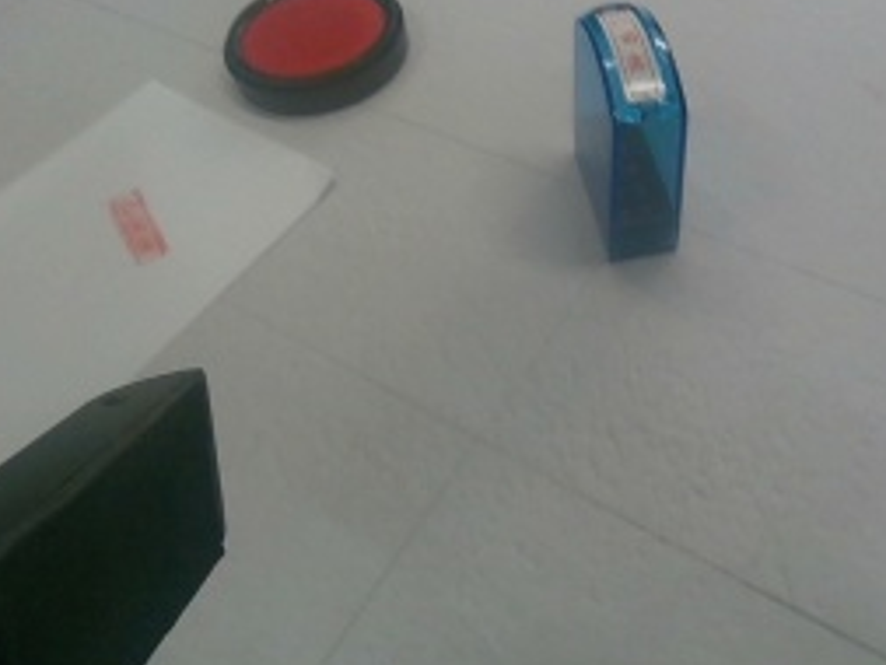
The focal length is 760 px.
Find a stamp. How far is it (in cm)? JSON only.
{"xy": [628, 131], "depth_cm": 18.9}
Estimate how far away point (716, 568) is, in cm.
18.1
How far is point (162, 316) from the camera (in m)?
0.237
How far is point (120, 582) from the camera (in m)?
0.069
